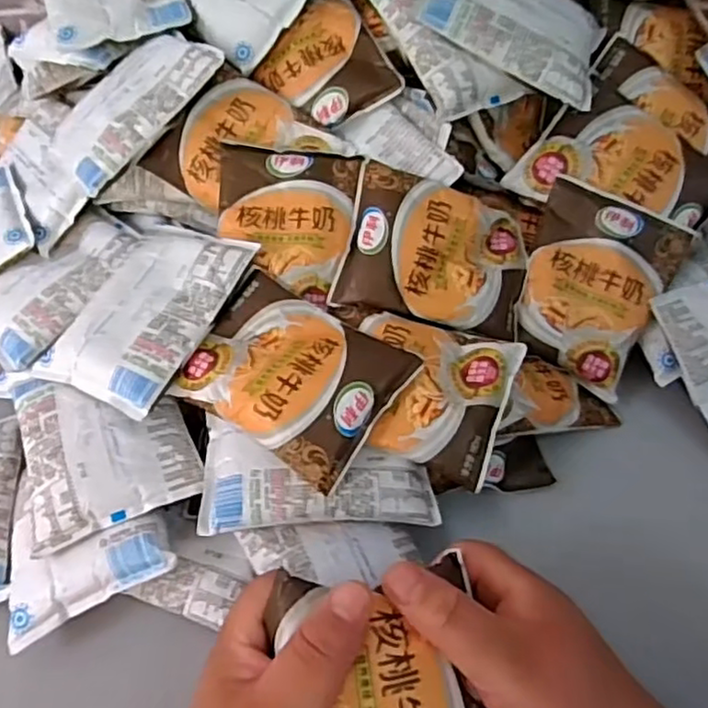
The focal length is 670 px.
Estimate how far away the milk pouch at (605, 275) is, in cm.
45.0
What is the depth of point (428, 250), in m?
0.43
